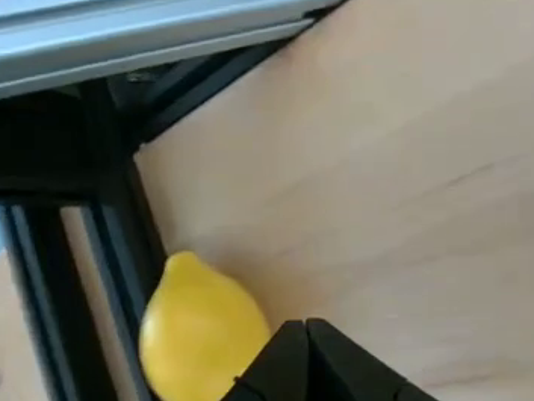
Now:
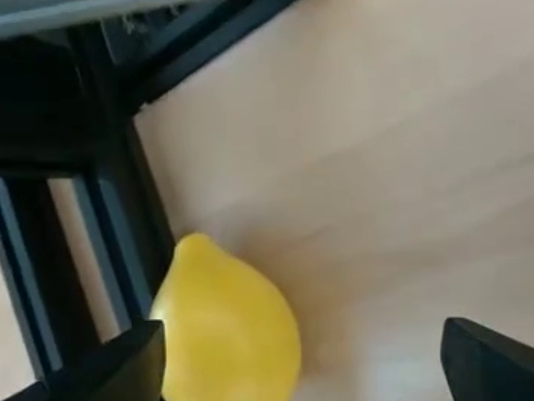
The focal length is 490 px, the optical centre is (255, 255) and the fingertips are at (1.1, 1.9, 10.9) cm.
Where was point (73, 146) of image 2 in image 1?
[81, 178]
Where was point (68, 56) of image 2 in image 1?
[79, 104]
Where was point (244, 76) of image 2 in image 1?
[226, 119]
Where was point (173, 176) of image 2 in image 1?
[166, 203]
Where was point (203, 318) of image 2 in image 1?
[187, 321]
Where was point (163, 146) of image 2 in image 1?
[158, 178]
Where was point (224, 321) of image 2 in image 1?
[205, 323]
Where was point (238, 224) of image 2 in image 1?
[220, 243]
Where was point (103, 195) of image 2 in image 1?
[106, 221]
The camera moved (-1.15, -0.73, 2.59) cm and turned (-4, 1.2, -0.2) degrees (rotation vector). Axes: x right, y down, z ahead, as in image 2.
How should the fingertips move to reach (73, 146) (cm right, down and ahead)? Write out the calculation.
Match in image 1: (81, 178)
Lens distortion: small
With the camera's turn undone = (81, 178) rotated by (4, -1.2, 0.2) degrees = (67, 141)
Shift in x = 67 − 73 = -6 px, too small to triangulate
Depth ≈ 16.1 cm
Right of the camera = (x − centre x) × depth / focal length = (73 − 255) × 16.1 / 490 = -6.0 cm
Down from the camera = (y − centre y) × depth / focal length = (146 − 255) × 16.1 / 490 = -3.6 cm
Offset = (right, down, depth) − fingertips = (-6.0, -3.6, 16.1) − (1.1, 1.9, 10.9) = (-7.1, -5.5, 5.2) cm
Between the fingers? no
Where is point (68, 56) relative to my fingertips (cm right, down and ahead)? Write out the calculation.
Match in image 1: (79, 104)
Lens distortion: small
With the camera's turn undone = (79, 104) rotated by (4, -1.2, 0.2) degrees = (63, 64)
Shift in y = 64 − 56 = 8 px, too small to triangulate
Depth ≈ 16.0 cm
Right of the camera = (x − centre x) × depth / focal length = (68 − 255) × 16.0 / 490 = -6.1 cm
Down from the camera = (y − centre y) × depth / focal length = (56 − 255) × 16.0 / 490 = -6.5 cm
Offset = (right, down, depth) − fingertips = (-6.1, -6.5, 16.0) − (1.1, 1.9, 10.9) = (-7.2, -8.4, 5.1) cm
Between the fingers? no
